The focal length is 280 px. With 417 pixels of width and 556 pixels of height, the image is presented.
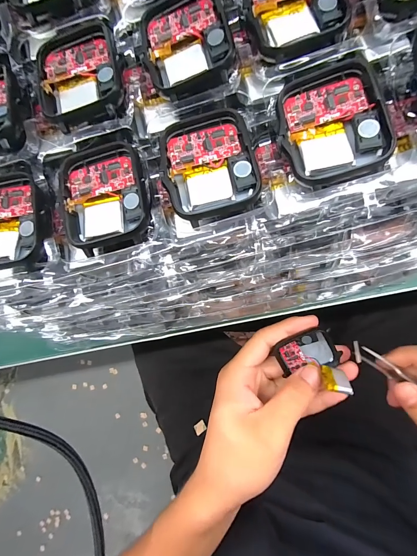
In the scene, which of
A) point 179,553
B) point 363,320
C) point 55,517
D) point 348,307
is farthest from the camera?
point 55,517

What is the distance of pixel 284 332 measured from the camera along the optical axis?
0.714 ft

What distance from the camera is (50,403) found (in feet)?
3.08

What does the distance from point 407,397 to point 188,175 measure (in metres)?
0.22

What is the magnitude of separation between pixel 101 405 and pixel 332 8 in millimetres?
1076

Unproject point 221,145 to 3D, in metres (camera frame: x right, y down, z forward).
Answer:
(0.006, -0.056, 0.120)

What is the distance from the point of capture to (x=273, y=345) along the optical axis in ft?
0.72

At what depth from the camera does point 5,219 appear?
131mm

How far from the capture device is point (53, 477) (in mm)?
921

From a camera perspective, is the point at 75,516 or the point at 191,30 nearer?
the point at 191,30

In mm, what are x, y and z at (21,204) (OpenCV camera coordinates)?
(-86, -34, 132)

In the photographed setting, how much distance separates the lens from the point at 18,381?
3.180 ft

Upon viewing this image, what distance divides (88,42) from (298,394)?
0.23 metres

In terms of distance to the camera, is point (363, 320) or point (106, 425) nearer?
point (363, 320)

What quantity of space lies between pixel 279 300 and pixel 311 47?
12.9 centimetres

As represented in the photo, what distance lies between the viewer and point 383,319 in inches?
18.39

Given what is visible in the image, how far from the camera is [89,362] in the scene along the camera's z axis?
0.95 m

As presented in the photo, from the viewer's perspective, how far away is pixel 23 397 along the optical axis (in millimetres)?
959

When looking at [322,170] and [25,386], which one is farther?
[25,386]

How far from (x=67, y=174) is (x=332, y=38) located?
124 mm

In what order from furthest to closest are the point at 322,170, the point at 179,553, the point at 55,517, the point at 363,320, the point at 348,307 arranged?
the point at 55,517, the point at 348,307, the point at 363,320, the point at 179,553, the point at 322,170

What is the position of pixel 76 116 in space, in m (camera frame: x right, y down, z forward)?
(-0.059, -0.072, 0.128)

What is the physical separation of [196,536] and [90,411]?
87.2 cm
